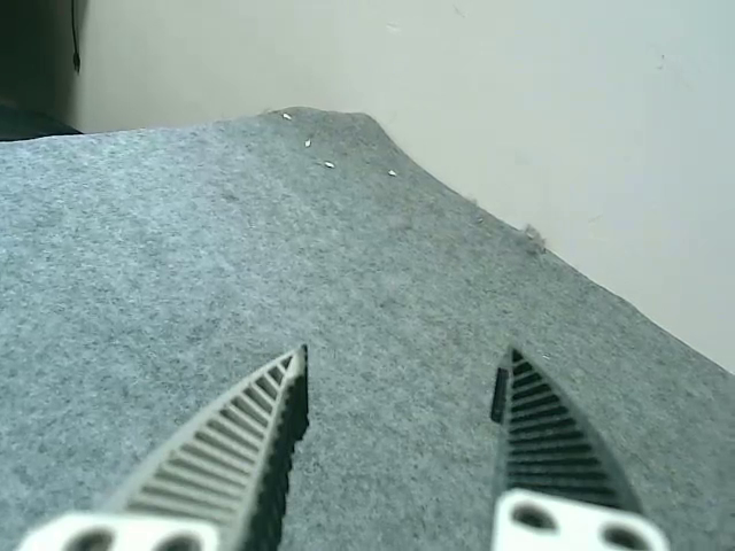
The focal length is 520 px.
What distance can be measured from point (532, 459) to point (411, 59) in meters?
0.448

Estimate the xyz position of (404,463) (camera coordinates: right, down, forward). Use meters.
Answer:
(0.017, 0.082, 0.231)

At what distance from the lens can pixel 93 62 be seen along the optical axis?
80.0 centimetres

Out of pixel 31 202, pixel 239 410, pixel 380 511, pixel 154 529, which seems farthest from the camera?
pixel 31 202

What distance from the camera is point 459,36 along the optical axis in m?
0.450

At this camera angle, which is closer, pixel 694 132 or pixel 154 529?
pixel 154 529

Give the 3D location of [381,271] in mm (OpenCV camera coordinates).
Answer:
(10, -5, 318)

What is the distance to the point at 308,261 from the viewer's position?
307mm

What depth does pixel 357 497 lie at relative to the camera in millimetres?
215

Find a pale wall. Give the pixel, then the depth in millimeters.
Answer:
(552, 102), 425 millimeters

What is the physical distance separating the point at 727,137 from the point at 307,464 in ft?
1.218

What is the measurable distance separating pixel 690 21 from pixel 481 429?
325 mm

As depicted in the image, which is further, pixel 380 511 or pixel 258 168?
pixel 258 168

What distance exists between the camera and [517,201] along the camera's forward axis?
0.452 meters

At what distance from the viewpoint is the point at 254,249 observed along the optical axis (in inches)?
11.89

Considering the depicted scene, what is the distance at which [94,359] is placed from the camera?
229 mm

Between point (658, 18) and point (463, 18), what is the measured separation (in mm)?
151

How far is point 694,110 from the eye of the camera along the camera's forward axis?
0.381 metres
